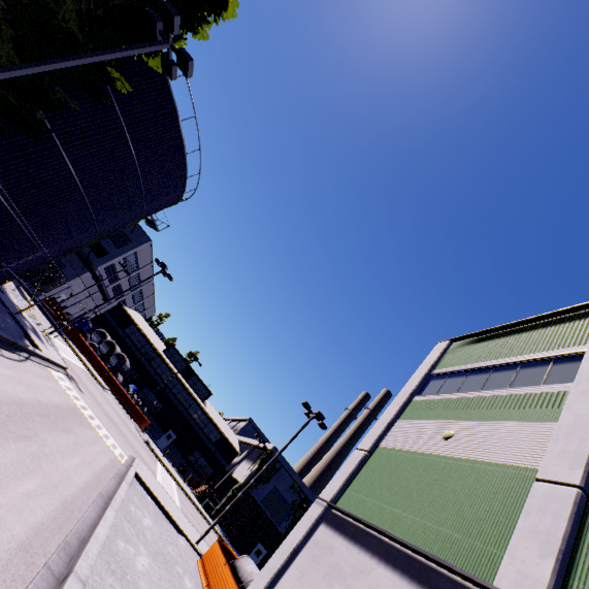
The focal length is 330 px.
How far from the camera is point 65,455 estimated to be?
10.9 m

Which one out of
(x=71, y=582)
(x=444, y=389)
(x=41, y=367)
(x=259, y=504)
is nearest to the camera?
(x=71, y=582)

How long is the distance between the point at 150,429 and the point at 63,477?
152ft

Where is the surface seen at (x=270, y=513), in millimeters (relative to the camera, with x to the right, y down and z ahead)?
(-2897, 27924, 42860)

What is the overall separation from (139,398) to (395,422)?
44952mm

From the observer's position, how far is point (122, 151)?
17.6m

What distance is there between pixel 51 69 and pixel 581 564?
17356 mm

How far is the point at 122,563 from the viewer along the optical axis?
31.3ft

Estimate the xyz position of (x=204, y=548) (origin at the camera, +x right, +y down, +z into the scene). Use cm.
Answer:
(-535, 1531, 2047)

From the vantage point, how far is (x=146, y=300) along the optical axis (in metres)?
70.5

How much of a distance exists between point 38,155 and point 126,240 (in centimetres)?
3402

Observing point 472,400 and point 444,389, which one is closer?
point 472,400

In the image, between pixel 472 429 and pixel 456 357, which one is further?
pixel 456 357

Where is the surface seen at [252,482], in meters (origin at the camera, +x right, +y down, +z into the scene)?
(-2.53, 11.50, 20.59)

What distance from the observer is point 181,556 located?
14580 mm

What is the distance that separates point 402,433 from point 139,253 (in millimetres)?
46665

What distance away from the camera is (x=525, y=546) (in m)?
6.34

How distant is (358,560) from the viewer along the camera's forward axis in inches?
368

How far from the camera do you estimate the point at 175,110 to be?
18.3m

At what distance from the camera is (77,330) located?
44.3 meters

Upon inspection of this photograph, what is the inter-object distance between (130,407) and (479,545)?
42.0m

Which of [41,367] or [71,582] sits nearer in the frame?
[71,582]

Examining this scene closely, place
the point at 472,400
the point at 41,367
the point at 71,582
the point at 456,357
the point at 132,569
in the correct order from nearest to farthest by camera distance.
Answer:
the point at 71,582 → the point at 132,569 → the point at 472,400 → the point at 456,357 → the point at 41,367
